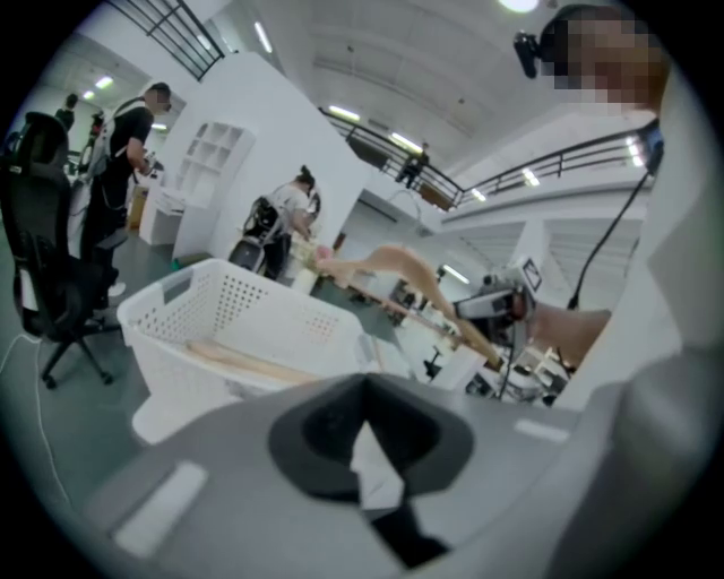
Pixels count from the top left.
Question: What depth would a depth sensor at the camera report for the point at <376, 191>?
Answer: 10.5 feet

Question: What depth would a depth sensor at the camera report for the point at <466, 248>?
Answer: 13.0 feet

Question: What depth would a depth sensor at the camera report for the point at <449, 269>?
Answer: 15.6 feet

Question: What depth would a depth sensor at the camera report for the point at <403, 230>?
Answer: 14.3 feet

